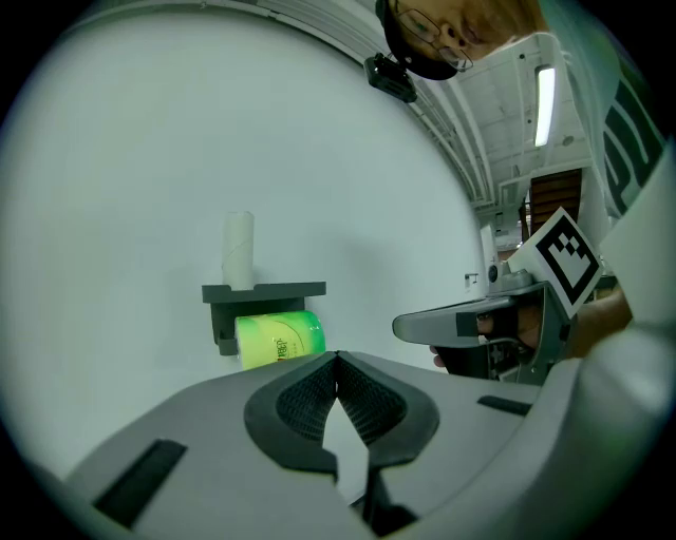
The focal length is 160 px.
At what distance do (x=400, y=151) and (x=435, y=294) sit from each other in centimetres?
67.5

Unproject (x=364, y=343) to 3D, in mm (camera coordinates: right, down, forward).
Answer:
(79, 201, 400)

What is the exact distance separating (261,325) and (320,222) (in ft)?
0.828

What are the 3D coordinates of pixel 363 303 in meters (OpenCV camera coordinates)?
(0.074, 0.090, 0.405)

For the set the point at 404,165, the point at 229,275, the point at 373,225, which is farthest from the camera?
the point at 404,165

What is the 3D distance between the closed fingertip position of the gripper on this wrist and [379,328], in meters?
0.365

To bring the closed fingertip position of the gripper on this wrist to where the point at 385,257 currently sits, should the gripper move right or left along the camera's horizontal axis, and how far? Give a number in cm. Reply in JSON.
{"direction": "right", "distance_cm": 13.9}

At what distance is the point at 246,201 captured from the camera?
263 millimetres

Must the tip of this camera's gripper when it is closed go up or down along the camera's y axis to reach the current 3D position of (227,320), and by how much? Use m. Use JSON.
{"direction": "down", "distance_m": 0.035}

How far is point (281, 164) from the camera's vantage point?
0.993 feet

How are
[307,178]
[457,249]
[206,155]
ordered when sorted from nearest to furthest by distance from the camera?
[206,155]
[307,178]
[457,249]

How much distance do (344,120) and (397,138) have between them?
33.9 centimetres

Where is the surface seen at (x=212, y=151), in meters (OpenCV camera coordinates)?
(-0.240, -0.231, 0.223)

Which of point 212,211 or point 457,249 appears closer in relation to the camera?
point 212,211

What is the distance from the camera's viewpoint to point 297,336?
183 mm

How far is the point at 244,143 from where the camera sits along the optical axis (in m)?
0.257

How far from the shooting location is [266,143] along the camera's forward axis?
0.284m

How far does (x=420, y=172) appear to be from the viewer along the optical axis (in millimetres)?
679

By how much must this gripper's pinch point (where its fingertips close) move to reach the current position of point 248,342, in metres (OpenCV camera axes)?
(-0.103, 0.027, 0.042)

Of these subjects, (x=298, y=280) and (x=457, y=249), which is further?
(x=457, y=249)

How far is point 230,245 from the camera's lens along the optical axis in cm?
18.0

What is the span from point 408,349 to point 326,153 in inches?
26.94

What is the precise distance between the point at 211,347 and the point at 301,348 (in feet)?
0.578

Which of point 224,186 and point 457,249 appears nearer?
point 224,186

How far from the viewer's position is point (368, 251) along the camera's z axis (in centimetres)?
42.2

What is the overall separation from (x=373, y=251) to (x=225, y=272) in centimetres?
35.7

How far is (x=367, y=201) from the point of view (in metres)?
0.435
